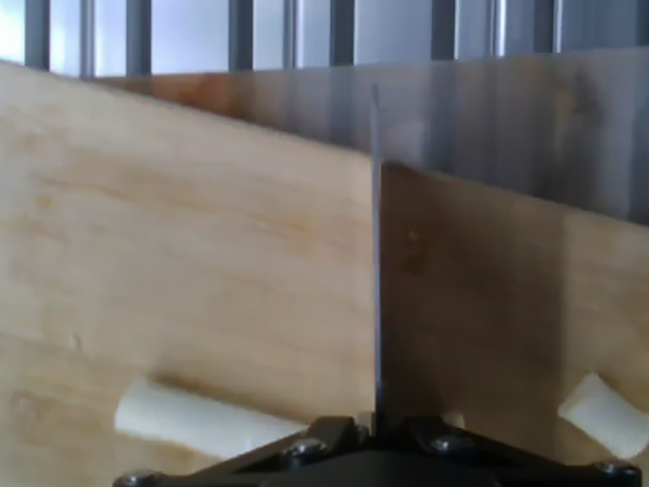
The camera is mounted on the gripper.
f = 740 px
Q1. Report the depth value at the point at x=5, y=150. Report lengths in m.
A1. The depth is 0.287 metres.

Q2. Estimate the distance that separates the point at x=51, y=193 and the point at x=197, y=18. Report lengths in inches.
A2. Best guess: 3.4 inches.

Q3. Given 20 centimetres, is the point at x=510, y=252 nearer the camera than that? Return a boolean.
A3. false

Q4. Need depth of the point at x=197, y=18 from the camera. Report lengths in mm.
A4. It's about 296 millimetres away.

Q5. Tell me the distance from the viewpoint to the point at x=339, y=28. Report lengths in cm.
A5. It's 29.1 centimetres away.

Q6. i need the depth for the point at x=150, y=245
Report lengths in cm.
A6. Depth: 28.4 centimetres.

